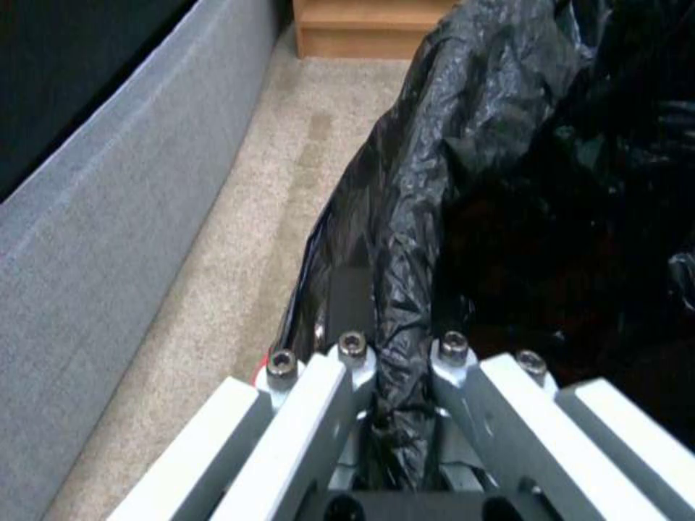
distance camera point <170, 275>
Answer in cm. Number only.

48.8

how far away is point <10, 127> from the camera in this shot
Answer in cm. Number only.

31.1

Say how far point <170, 275> is from point <143, 71>. Answer in cm. Number only.

20.3

Depth of point <138, 263> from the viewer? Answer in cm. Number only.

42.7

At what distance from the camera does point <69, 414> appear? Answer in cm. Number only.

35.2

